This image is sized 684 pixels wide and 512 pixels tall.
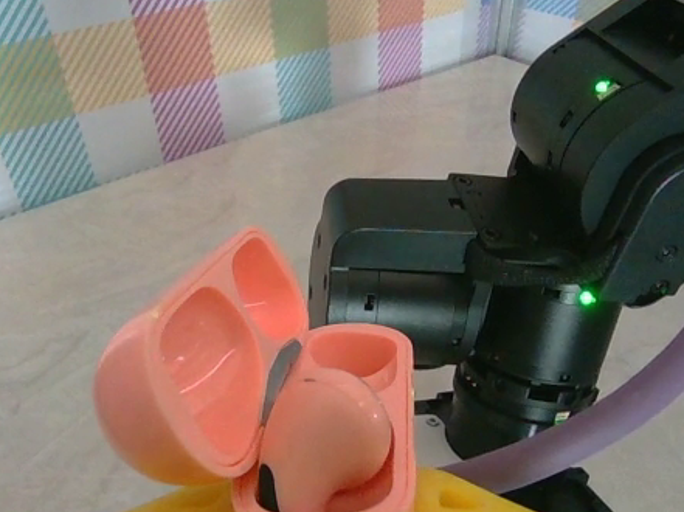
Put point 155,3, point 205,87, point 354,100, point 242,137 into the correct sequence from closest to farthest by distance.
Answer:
point 155,3
point 205,87
point 242,137
point 354,100

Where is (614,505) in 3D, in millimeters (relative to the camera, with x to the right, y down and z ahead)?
(167, 152, 370)

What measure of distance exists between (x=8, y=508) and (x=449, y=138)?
0.62m

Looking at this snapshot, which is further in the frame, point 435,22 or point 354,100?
point 435,22

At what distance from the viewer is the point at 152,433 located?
60 millimetres

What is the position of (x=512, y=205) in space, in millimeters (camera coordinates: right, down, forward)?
(64, -19, 232)

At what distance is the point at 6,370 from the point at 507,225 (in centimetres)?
42.0

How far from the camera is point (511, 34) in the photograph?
3.364 feet

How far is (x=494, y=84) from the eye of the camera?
0.93 meters

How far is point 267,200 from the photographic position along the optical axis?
26.25 inches

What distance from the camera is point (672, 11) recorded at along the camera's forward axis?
0.676 feet

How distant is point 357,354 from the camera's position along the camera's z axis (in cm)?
10.8

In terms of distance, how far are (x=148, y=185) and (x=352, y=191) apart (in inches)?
20.93

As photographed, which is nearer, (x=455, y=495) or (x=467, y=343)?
(x=455, y=495)

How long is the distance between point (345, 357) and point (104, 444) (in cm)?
36.1

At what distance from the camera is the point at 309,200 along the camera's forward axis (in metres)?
0.67

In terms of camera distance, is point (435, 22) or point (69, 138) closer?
point (69, 138)

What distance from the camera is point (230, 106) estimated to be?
2.592ft

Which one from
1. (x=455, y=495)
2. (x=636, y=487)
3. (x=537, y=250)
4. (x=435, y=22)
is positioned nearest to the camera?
(x=455, y=495)

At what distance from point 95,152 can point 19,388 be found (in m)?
0.34

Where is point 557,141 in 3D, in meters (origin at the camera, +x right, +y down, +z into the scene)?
(0.074, -0.039, 0.211)

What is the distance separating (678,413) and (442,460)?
0.24m

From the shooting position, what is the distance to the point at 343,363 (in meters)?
0.11
